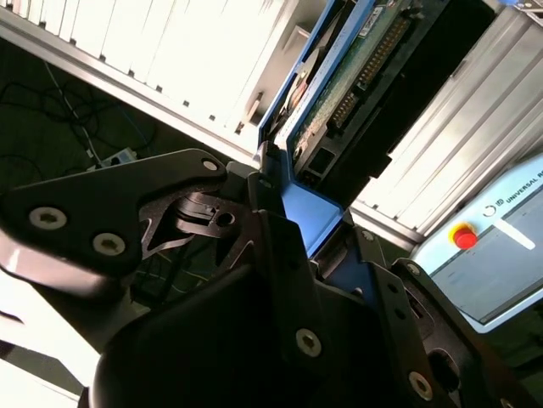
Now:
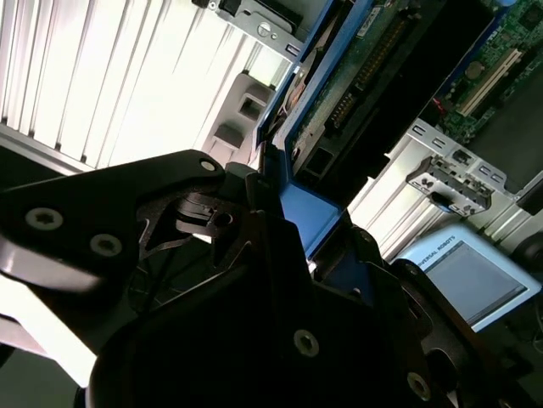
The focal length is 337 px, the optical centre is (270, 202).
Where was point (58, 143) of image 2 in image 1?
[102, 55]
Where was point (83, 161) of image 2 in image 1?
[131, 75]
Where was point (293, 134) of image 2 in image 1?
moved
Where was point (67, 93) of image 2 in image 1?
out of view
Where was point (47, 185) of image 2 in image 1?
on the gripper
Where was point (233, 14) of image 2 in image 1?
out of view
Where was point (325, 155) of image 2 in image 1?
moved
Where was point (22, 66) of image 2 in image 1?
out of view
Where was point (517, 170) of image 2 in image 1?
out of view
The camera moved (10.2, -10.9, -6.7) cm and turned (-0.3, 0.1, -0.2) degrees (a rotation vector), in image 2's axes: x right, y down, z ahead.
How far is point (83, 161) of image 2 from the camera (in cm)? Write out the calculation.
In image 1: (131, 75)
Lens distortion: small
With the camera's turn undone = (131, 75) rotated by (0.3, -0.1, 0.2) degrees = (130, 72)
Shift in y = 72 - 161 = -89 px
Pixels from centre = 72 - 202 = -130 px
Depth = (focal length · move down - pixels from centre · move ahead) / shift = (337 · (-10.9) - (-130) · (-6.7)) / (-89) = (-3673.3 - 871) / (-89) = -4544.3 / (-89) = 51.1 cm
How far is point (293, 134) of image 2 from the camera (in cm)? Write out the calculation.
In image 1: it moved, so can't triangulate
Estimated depth ≈ 15.8 cm
